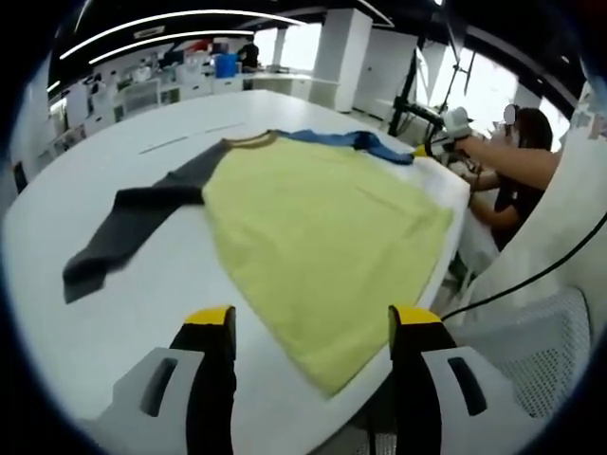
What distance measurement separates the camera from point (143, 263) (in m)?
0.16

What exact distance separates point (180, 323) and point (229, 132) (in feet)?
1.45

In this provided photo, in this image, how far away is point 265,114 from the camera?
1.901 ft

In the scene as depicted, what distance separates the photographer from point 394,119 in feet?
2.54

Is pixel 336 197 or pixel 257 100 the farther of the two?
pixel 257 100

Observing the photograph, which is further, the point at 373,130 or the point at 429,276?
the point at 373,130

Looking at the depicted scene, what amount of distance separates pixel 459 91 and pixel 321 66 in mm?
2936

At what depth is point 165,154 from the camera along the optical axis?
0.33m

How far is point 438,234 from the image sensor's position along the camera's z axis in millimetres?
281

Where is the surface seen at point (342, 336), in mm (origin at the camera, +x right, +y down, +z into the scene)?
(28, 99, 157)

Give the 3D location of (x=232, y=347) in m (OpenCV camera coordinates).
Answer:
(-0.041, 0.065, 0.085)

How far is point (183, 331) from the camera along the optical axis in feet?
0.24

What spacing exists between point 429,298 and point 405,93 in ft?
2.78

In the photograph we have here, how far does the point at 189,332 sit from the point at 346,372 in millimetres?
128

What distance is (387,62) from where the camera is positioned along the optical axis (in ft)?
10.96

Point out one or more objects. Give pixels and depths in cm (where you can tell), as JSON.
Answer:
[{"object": "shirt", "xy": [313, 227], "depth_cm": 24.3}, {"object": "white tabletop", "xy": [114, 313]}]

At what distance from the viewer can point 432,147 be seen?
41.4cm

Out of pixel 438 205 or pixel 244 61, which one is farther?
pixel 244 61
